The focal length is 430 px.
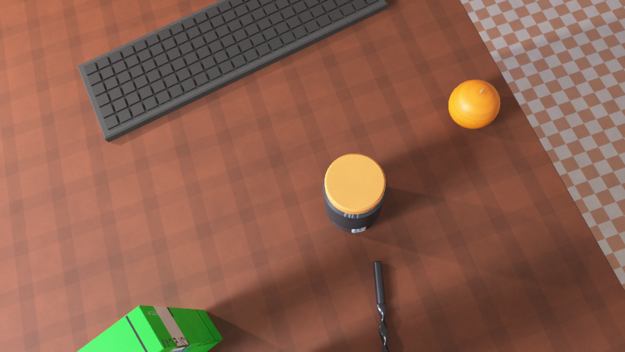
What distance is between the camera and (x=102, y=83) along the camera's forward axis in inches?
23.68

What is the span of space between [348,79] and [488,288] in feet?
1.05

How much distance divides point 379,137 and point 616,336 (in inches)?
13.62

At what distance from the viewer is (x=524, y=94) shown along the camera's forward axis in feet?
5.15

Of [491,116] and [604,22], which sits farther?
[604,22]

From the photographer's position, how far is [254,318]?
19.89 inches

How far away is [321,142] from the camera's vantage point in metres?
0.57

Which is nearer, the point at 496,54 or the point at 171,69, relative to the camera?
the point at 171,69

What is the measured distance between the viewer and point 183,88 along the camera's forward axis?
1.947 ft

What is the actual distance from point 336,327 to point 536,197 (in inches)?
11.36

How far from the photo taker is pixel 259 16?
0.62 meters

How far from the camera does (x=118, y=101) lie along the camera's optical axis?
1.937 ft

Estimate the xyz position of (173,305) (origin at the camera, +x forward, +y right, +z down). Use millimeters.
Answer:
(516, -166, 154)

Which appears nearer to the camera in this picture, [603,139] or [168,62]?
[168,62]

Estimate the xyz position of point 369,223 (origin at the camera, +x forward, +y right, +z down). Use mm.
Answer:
(496, 65, 55)

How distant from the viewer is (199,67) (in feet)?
1.97
